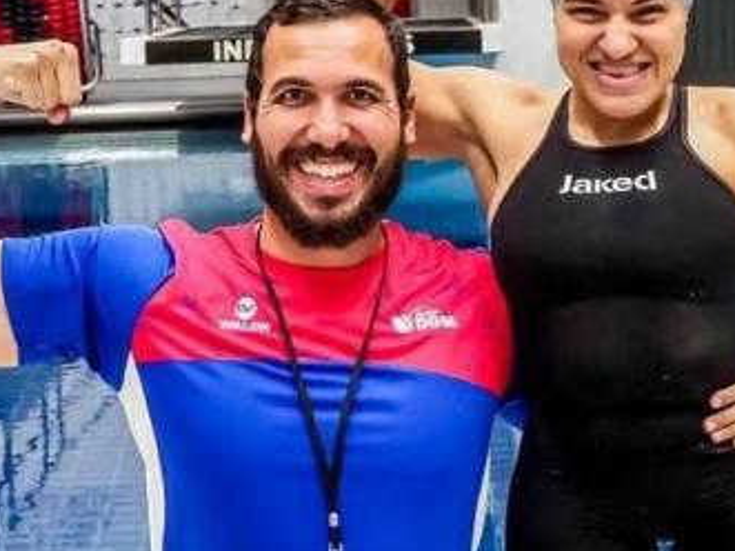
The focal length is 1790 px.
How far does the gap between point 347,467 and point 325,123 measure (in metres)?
0.34

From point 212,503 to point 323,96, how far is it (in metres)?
0.42

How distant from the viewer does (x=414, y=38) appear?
12.1m

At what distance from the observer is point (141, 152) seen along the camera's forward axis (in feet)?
44.0

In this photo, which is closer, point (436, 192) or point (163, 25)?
point (436, 192)

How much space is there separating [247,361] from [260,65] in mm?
303

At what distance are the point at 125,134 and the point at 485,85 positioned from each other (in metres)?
12.8

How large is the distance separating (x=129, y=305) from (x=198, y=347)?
10 cm

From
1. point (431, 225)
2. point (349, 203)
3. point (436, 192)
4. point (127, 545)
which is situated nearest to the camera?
point (349, 203)

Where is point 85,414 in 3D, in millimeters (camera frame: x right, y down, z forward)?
(-879, 433, 5655)

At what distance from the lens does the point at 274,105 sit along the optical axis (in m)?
1.80

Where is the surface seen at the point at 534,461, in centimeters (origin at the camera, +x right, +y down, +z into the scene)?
(21, 24, 230)

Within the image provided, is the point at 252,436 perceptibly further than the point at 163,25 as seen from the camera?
No

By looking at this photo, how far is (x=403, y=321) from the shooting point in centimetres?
184

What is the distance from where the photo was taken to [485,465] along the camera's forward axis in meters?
1.88

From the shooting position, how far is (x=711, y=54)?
1486 centimetres

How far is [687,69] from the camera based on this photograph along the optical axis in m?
14.7

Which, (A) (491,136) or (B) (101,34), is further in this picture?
(B) (101,34)

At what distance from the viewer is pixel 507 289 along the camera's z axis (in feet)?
7.29

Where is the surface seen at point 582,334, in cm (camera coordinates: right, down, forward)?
(27, 7, 220)

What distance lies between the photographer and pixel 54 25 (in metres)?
15.3

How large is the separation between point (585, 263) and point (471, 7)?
15018 mm

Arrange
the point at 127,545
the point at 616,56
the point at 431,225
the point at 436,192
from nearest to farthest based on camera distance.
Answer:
the point at 616,56
the point at 127,545
the point at 431,225
the point at 436,192
